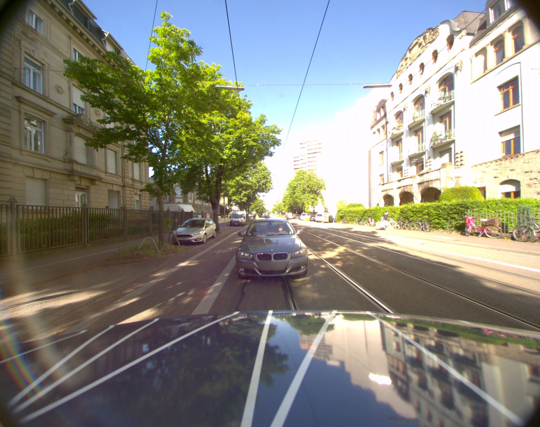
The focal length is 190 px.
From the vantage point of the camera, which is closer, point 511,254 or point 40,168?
point 511,254

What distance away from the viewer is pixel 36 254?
708cm

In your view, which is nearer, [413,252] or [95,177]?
[413,252]

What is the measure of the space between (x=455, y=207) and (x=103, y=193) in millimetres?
26656

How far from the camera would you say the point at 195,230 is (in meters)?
11.1

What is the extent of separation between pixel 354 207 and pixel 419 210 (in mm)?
13728

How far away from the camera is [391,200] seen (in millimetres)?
25600

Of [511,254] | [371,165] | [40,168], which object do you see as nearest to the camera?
[511,254]

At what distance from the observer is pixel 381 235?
45.6 ft

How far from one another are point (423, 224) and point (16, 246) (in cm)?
2142

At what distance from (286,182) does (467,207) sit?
170 feet

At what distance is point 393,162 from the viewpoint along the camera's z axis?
2518cm

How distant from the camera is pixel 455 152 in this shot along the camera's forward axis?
55.8 feet

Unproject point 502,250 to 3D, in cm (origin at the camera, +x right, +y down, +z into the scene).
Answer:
(916, 139, 749)

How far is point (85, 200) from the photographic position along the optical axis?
1556 cm

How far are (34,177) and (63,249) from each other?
8.06 metres

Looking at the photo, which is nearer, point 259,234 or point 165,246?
point 259,234

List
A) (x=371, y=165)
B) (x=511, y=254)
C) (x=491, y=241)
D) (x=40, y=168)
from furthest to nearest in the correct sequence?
(x=371, y=165), (x=40, y=168), (x=491, y=241), (x=511, y=254)

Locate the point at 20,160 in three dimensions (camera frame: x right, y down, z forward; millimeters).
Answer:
(-14894, -3306, 11293)

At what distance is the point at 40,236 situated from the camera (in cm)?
763

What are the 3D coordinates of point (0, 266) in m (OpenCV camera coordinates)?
(-8.62, 1.62, 6.03)

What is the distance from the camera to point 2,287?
4608 mm

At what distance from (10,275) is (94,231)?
445cm
